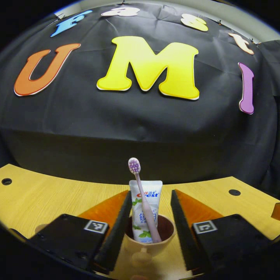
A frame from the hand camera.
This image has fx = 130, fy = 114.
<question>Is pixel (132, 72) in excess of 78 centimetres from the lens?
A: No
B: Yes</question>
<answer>A: No</answer>
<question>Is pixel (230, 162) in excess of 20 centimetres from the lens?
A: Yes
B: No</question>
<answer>A: Yes</answer>
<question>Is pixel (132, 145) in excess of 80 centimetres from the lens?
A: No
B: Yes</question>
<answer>A: No</answer>
